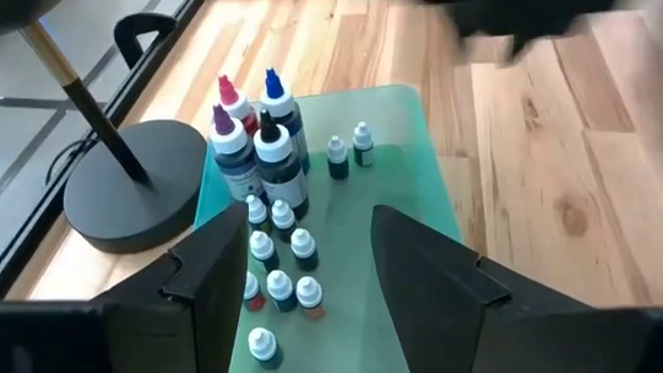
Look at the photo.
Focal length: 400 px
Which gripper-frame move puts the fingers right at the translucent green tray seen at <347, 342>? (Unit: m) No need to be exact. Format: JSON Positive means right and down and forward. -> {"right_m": 0.04, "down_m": 0.17, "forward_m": 0.12}
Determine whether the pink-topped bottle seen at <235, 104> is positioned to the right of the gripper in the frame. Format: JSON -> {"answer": false}
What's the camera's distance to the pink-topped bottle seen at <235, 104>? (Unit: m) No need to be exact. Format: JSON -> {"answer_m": 0.33}
